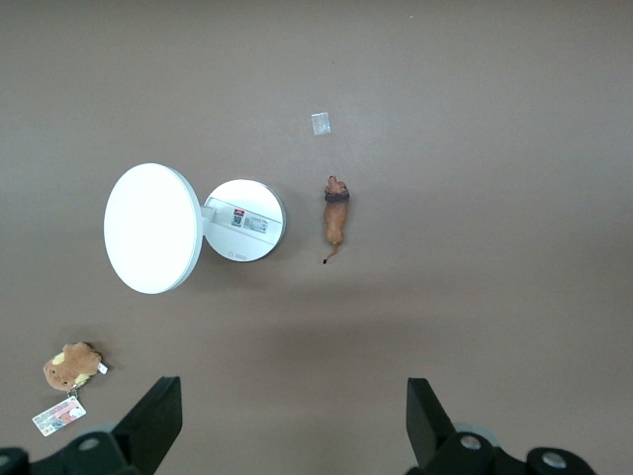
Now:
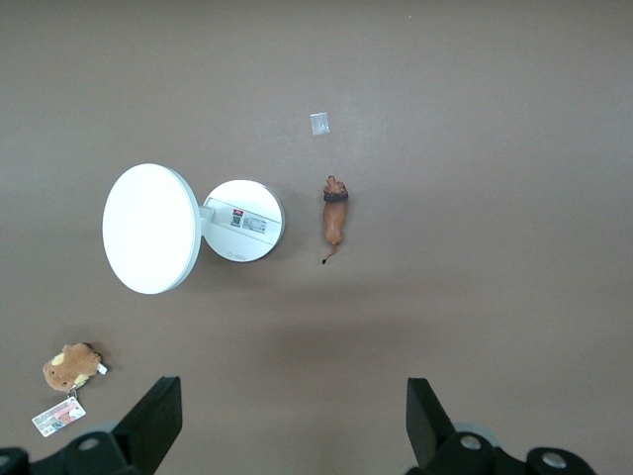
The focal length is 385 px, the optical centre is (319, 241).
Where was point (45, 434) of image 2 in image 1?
[45, 434]
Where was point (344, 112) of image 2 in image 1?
[345, 112]
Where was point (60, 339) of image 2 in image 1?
[61, 339]
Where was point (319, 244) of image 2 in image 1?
[321, 244]
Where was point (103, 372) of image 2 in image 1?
[103, 372]
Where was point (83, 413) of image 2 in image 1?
[83, 412]
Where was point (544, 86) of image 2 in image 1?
[545, 87]
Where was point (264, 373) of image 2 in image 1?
[265, 373]
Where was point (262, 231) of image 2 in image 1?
[263, 230]
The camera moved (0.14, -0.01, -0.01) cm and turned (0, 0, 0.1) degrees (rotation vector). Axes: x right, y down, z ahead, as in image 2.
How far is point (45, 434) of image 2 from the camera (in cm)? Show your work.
Match in image 1: (45, 434)
Lens distortion: small
Corrected for the turn = (45, 434) rotated by (0, 0, -0.1) degrees = (45, 434)
Parallax in x = 45 − 45 = 0 px, too small to triangulate
Depth by eye ≈ 63.1 cm
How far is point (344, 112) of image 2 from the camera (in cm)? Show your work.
Match in image 1: (345, 112)
Lens distortion: small
Corrected for the turn = (345, 112) rotated by (0, 0, -0.1) degrees = (345, 112)
Parallax in x = 345 − 344 = 1 px, too small to triangulate
Depth by eye ≈ 55.6 cm
